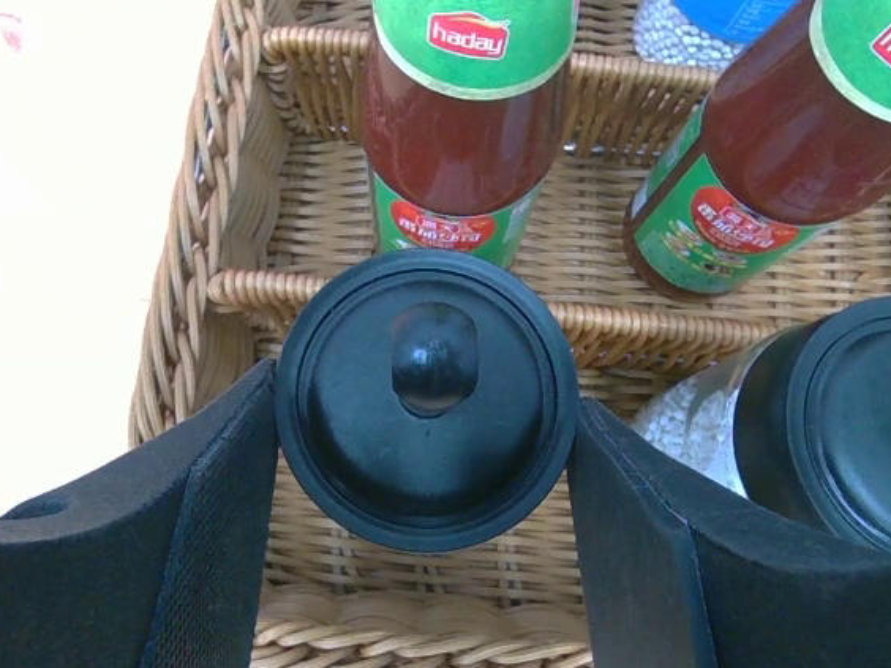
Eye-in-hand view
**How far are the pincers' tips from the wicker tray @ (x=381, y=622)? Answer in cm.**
7.9 centimeters

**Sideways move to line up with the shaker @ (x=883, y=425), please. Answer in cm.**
right 9.1 centimeters

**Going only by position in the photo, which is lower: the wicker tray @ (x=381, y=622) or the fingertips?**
the wicker tray @ (x=381, y=622)

